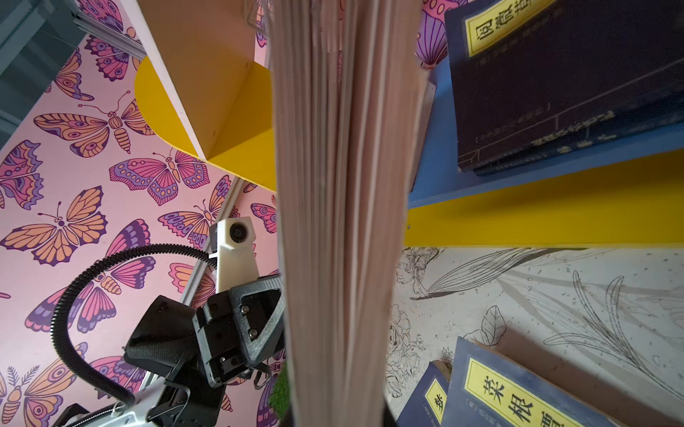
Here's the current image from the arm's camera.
the spot at pixel <409, 380> z-depth (inches) ... 14
the spot at pixel <56, 247> or the top floor book at <518, 391> farther away ... spot at pixel <56, 247>
true distance the spot at pixel <134, 127> to the top floor book at <518, 391> (inches) ... 39
camera depth of the spot at pixel <134, 127> (inches) ... 28
